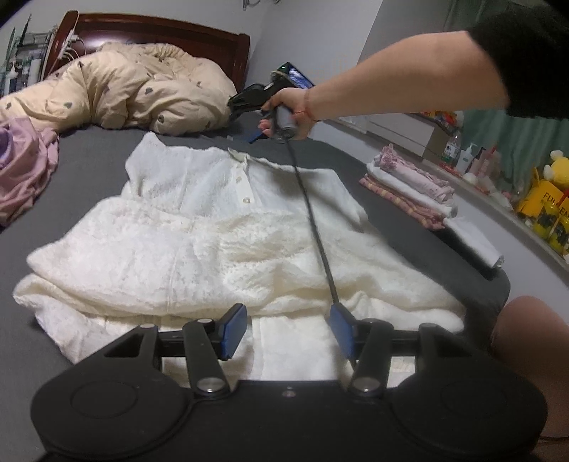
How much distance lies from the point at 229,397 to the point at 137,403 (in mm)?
23

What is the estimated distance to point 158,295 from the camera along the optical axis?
15.7 centimetres

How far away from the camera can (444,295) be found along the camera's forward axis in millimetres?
258

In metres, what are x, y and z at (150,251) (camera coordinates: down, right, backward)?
(0.006, -0.104, -0.177)

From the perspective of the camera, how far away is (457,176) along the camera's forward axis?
0.757 metres

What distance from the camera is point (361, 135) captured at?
1.039 metres

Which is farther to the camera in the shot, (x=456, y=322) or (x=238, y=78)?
(x=238, y=78)

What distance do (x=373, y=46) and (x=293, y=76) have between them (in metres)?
0.955

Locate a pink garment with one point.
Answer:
[21, 170]

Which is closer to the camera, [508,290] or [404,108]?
[404,108]

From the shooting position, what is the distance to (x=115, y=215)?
0.684ft

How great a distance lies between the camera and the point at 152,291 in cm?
15.6

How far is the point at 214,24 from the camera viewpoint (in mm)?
1424

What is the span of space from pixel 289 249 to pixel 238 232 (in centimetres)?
4.8

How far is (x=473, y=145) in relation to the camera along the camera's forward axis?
960mm

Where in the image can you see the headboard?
(160, 32)

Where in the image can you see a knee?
(533, 337)

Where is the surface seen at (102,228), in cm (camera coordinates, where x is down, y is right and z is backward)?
(-1.3, -15.9, -18.2)

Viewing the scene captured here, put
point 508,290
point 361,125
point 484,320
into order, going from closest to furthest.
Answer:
point 484,320 → point 508,290 → point 361,125

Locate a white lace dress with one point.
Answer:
(213,231)

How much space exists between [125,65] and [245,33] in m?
1.637

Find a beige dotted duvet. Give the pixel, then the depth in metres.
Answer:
(142,92), 0.542 metres

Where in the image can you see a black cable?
[313, 227]
